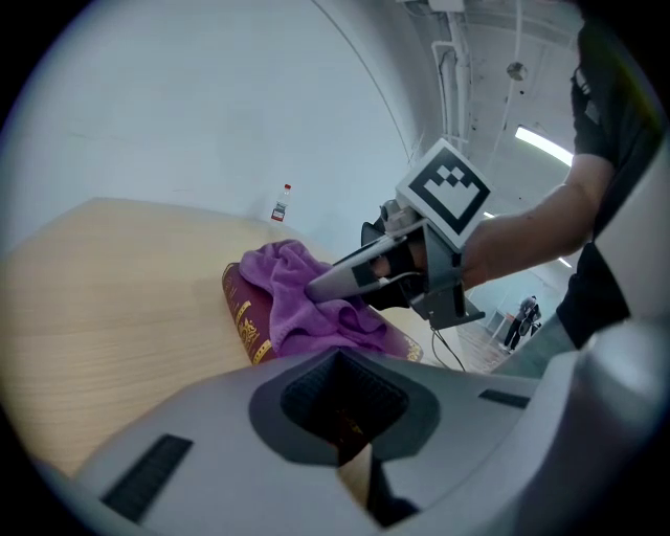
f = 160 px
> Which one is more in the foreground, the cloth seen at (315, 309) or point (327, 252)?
cloth seen at (315, 309)
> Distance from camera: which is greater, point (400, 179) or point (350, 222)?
point (400, 179)
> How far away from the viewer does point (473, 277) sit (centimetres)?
12.5
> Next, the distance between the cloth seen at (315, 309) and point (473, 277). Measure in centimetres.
15.7
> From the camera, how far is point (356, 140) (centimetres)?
107.8
